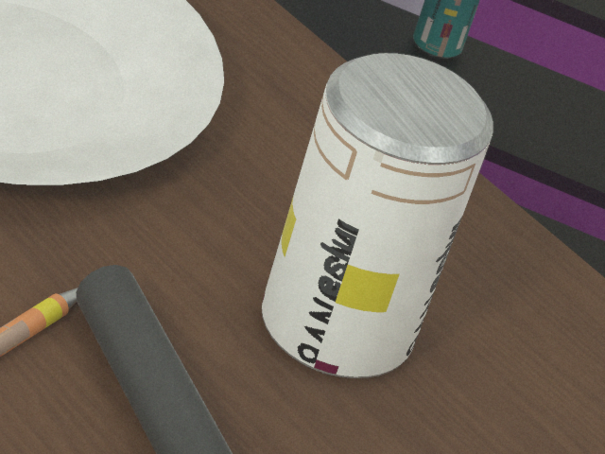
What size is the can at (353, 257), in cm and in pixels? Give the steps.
Actual size ≈ 13.3 cm
Opposite edges: (313, 368), (427, 61)
Size in pixels = √((427 - 313)² + (368 - 61)²) = 327 px
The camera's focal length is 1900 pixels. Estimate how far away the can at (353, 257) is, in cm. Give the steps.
Depth = focal length · actual size / size in pixels = 1900 · 13.3 / 327 = 77.3 cm
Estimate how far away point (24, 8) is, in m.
0.916
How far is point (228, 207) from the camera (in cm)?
84.3
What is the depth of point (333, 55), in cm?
95.4
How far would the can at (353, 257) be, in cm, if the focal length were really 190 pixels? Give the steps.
Depth = focal length · actual size / size in pixels = 190 · 13.3 / 327 = 7.7 cm
